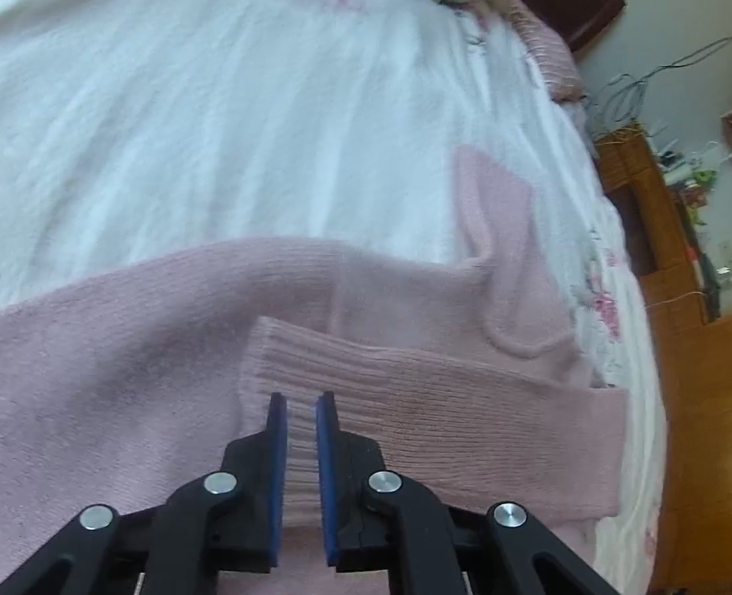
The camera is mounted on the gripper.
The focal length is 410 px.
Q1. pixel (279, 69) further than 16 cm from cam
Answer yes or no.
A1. yes

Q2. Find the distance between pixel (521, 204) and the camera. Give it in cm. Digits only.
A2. 31.4

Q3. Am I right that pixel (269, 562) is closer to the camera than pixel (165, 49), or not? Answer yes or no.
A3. yes

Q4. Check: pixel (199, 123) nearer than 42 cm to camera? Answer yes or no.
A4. yes

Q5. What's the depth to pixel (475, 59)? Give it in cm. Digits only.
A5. 50.5

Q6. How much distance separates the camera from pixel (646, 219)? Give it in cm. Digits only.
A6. 169.5

